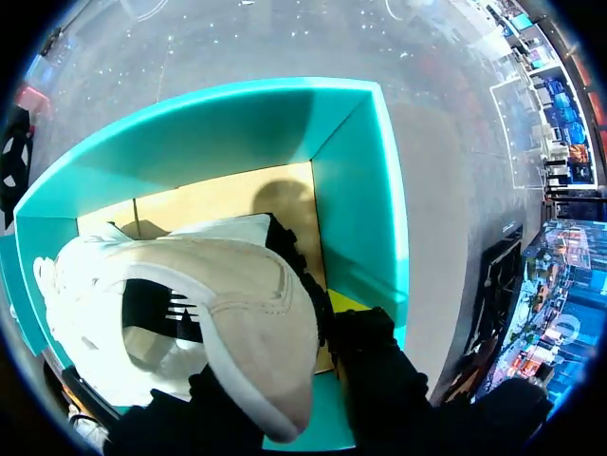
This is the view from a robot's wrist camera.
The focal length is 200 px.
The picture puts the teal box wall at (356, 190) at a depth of 4.6 inches.
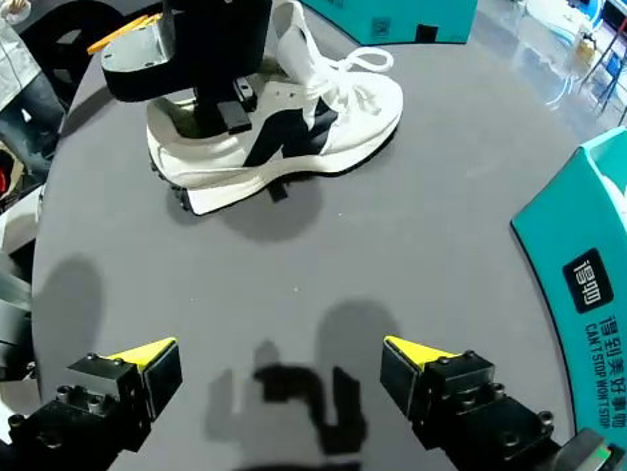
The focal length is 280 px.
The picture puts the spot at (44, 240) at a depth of 10.6 inches.
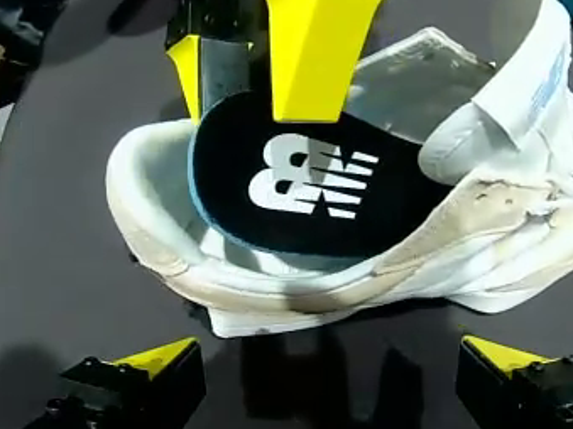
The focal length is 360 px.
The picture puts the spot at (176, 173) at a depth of 4.5 inches.
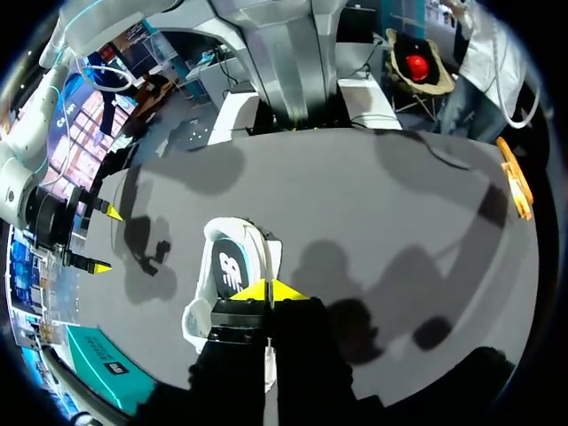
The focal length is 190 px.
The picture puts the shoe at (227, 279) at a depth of 9.0 inches.
